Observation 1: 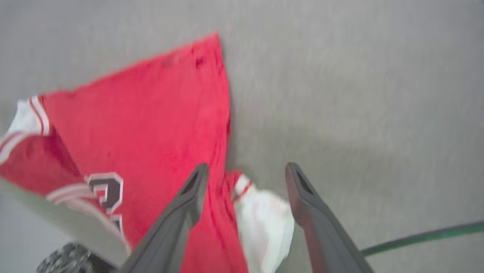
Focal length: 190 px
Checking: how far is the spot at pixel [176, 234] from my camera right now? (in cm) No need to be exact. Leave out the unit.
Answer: 7
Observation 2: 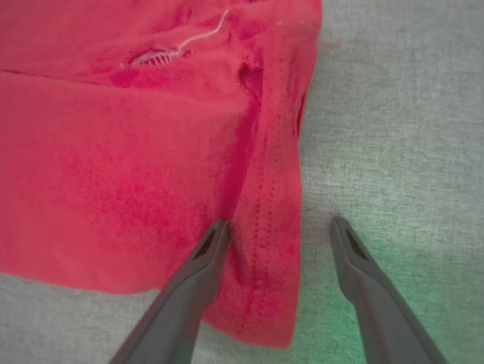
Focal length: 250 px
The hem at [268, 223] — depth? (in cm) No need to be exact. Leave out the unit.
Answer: 10
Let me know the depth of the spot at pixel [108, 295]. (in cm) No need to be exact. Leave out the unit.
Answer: 11
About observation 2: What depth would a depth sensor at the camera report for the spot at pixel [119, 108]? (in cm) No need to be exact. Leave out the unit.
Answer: 12
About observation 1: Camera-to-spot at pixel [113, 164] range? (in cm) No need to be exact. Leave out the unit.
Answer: 23
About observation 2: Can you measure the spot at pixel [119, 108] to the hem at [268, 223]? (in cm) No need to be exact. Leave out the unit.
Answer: 8
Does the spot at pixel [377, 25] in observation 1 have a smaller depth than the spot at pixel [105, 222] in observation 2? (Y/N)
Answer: N.
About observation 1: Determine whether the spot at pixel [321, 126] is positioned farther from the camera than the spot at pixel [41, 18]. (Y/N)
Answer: N.
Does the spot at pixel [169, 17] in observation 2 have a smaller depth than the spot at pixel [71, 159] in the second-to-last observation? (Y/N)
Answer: Y.
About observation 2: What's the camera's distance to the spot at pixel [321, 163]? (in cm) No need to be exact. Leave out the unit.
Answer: 10
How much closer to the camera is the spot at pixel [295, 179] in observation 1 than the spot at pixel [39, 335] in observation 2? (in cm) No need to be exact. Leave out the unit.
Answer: 3
